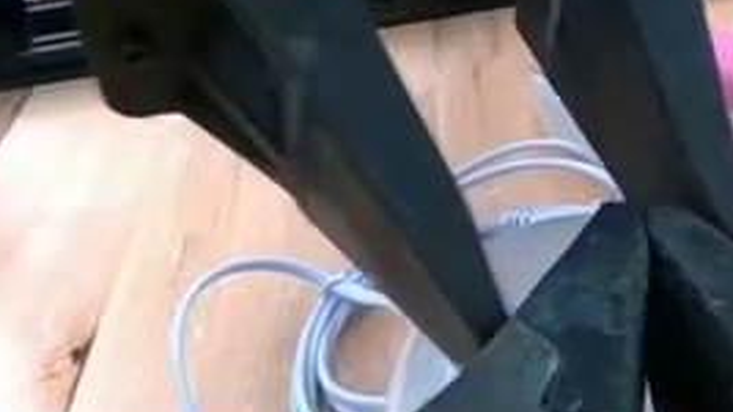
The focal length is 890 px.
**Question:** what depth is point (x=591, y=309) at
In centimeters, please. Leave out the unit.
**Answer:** 7.6

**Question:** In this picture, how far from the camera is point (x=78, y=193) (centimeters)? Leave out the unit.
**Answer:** 41.7

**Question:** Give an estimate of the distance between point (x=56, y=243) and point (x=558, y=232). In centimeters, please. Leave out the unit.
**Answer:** 20.3

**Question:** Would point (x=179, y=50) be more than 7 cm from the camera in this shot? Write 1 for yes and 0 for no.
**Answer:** 1

